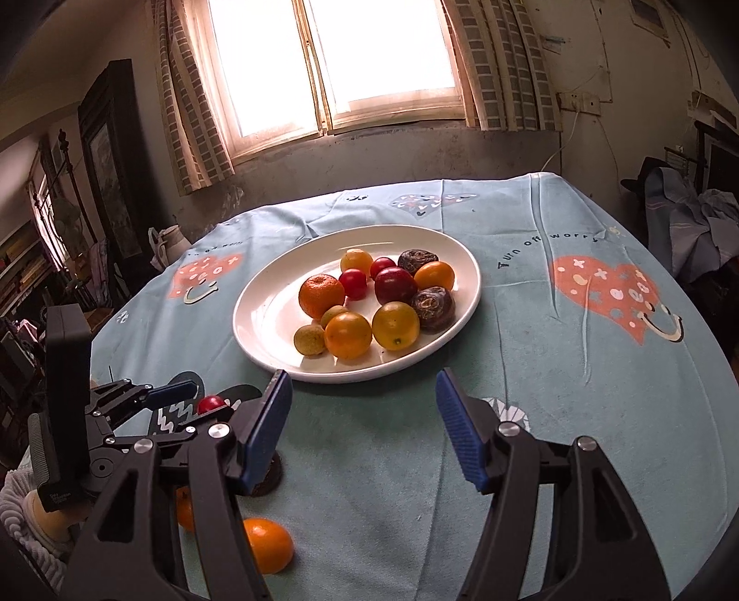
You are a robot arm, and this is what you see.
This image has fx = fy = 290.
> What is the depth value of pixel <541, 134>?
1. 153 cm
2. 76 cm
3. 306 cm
2
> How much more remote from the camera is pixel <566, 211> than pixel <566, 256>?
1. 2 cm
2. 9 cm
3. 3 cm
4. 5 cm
2
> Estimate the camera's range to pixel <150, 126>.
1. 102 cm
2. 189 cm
1
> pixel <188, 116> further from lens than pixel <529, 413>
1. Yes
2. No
1
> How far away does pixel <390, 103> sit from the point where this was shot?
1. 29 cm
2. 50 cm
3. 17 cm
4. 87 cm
4
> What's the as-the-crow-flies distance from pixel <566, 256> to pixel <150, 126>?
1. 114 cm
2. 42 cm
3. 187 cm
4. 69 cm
3
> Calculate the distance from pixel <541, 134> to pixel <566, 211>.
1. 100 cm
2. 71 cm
2
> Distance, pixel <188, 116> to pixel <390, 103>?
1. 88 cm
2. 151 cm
1
